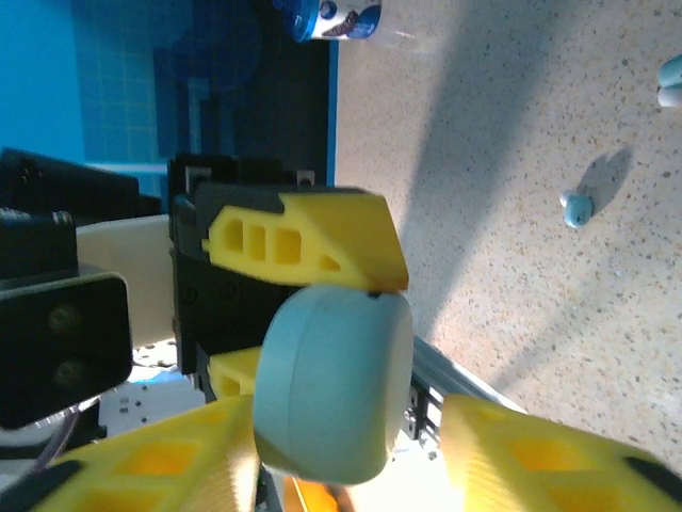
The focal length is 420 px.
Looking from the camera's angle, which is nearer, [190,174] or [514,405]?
[190,174]

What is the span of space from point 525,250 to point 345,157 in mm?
421

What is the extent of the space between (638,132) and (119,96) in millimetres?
713

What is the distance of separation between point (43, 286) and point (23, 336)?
15 mm

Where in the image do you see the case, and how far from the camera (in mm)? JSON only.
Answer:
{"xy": [330, 384], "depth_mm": 83}

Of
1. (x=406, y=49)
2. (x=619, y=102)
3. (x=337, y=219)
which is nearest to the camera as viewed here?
(x=337, y=219)

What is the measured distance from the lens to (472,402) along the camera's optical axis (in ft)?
0.272

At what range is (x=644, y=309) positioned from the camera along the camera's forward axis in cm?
24.3

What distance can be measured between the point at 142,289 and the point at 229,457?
10.5cm

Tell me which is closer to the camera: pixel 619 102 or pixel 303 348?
pixel 303 348

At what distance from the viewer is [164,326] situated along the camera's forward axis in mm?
168

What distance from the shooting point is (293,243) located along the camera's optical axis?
0.384 ft

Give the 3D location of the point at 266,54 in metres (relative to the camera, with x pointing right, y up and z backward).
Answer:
(-0.134, 0.364, -0.736)

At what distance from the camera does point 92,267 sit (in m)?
0.139

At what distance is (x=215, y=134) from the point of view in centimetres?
73.3

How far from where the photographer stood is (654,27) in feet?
0.763

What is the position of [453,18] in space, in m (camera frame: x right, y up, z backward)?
(0.108, 0.236, -0.404)

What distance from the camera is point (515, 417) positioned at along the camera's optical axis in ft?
0.249
